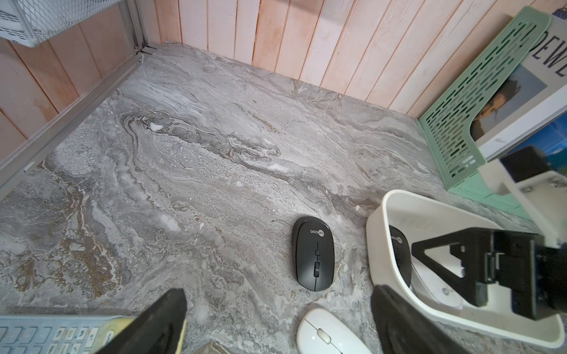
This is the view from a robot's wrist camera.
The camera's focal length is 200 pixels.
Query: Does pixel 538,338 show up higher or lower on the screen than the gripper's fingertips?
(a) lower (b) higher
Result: (a)
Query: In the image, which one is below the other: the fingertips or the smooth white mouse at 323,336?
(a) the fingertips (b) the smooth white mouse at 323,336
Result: (b)
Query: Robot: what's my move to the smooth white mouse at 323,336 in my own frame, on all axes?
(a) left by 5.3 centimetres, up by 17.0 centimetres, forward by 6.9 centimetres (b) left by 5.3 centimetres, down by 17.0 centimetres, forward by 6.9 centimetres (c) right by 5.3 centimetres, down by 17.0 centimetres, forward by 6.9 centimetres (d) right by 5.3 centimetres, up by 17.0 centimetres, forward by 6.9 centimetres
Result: (c)
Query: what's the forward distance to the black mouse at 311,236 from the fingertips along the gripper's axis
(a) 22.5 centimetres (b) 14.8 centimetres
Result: (b)
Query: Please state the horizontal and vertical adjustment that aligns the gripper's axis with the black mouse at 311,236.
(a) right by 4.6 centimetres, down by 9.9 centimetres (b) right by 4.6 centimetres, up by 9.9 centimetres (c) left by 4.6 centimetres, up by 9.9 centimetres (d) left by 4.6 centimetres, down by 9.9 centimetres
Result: (a)
